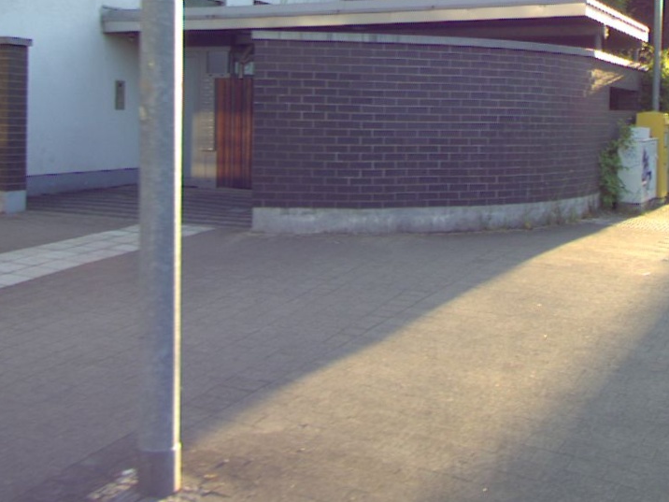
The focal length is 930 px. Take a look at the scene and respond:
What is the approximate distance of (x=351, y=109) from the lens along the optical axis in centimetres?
930

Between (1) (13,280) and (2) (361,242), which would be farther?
(2) (361,242)

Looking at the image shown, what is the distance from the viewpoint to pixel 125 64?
14.6m

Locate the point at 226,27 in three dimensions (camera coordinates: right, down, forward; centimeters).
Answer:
(-161, -323, 1369)

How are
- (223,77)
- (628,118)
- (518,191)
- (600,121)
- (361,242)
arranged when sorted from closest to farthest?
1. (361,242)
2. (518,191)
3. (600,121)
4. (628,118)
5. (223,77)

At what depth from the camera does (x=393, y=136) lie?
9435 millimetres

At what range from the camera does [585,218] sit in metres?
11.0

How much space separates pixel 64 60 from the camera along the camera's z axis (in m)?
13.3

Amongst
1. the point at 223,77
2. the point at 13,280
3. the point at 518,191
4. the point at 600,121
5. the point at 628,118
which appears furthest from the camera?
the point at 223,77

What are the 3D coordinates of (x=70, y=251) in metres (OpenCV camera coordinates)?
(-2.32, -0.01, 8.23)

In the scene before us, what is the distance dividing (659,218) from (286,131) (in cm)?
483

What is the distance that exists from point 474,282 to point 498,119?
9.94 feet

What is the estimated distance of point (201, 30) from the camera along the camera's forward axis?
14362mm

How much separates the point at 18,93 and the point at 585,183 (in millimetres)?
7631

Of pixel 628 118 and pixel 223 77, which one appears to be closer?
pixel 628 118

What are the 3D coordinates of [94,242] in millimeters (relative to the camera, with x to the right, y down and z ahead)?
(-2226, -81, 8690)

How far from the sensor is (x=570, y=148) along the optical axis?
35.0 feet

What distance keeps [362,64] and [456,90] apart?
106 centimetres

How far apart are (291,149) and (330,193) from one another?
0.59m

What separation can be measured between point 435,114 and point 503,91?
34.7 inches

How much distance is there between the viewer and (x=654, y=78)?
46.5 ft

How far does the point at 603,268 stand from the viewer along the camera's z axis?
7843 mm

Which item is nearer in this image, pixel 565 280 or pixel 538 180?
pixel 565 280
